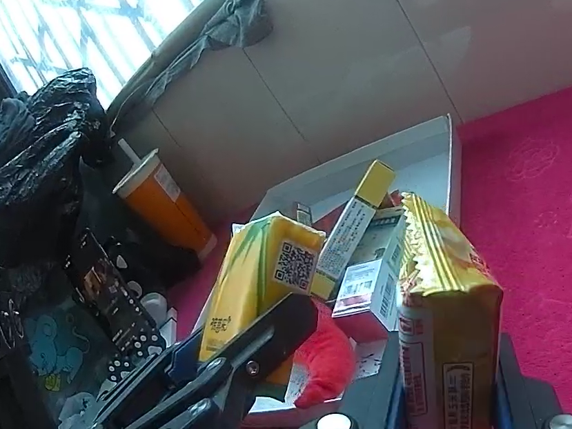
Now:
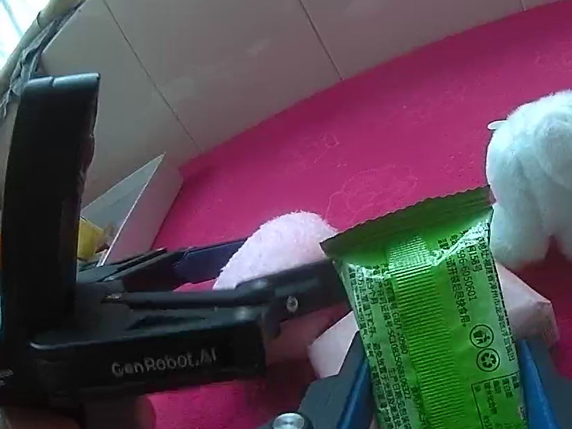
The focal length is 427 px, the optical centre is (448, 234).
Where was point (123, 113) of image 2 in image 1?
[368, 67]
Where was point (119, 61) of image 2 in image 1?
[372, 12]
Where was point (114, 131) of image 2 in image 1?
[351, 85]
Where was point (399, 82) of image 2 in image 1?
out of view
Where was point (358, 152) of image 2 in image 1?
out of view
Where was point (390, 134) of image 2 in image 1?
out of view
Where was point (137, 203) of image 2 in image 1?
[445, 151]
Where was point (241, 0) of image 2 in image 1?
out of view
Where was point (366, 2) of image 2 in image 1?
out of view
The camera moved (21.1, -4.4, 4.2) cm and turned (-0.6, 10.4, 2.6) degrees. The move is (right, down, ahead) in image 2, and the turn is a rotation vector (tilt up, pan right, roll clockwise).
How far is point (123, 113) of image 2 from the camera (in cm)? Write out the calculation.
In image 1: (368, 67)
Lens distortion: too large to triangulate
Depth by eye ≈ 38.7 cm
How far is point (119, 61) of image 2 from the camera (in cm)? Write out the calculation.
In image 1: (372, 12)
Lens distortion: too large to triangulate
Depth by eye ≈ 34.5 cm
